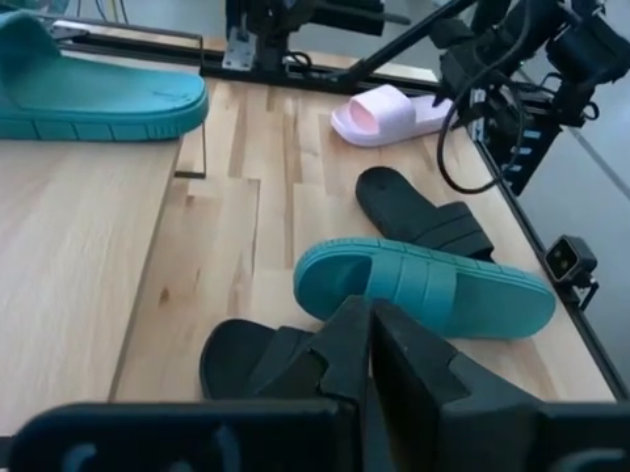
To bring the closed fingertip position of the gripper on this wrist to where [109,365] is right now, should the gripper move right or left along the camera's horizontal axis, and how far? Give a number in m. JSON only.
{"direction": "left", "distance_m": 0.111}

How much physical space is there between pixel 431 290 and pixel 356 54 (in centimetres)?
71.4

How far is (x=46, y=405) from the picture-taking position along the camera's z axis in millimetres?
186

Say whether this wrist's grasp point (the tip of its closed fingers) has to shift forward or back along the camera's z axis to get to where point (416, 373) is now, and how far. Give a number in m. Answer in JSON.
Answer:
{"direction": "back", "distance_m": 0.043}

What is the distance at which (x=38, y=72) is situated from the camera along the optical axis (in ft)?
1.108

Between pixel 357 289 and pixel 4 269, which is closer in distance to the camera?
pixel 4 269

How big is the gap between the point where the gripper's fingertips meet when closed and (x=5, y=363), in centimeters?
18.2

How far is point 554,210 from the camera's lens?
2.048 meters

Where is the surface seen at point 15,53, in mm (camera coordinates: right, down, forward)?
(-221, -135, 320)

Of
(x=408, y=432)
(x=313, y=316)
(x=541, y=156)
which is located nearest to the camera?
(x=408, y=432)

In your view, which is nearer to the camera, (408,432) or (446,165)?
(408,432)

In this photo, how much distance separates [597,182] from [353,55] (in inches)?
79.44

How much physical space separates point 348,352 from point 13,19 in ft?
1.214

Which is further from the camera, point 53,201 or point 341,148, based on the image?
point 341,148

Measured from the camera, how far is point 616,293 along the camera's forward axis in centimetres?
173.7

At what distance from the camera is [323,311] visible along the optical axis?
374 mm

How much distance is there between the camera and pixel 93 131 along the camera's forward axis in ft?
1.040

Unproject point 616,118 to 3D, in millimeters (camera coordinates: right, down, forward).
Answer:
(2091, -815, 2851)

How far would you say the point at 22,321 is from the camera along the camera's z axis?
21.2 cm

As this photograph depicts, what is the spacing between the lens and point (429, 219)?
1.584ft

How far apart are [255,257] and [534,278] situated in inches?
11.06

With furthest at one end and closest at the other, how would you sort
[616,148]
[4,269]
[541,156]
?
1. [616,148]
2. [541,156]
3. [4,269]

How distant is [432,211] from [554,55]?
0.239 metres

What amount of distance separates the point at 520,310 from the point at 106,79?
41.1cm

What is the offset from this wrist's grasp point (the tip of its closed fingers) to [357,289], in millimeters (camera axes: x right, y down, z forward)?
(23, 26, 255)

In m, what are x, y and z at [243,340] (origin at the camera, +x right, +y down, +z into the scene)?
(-0.059, 0.087, 0.356)

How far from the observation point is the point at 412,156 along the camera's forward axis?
2.177 ft
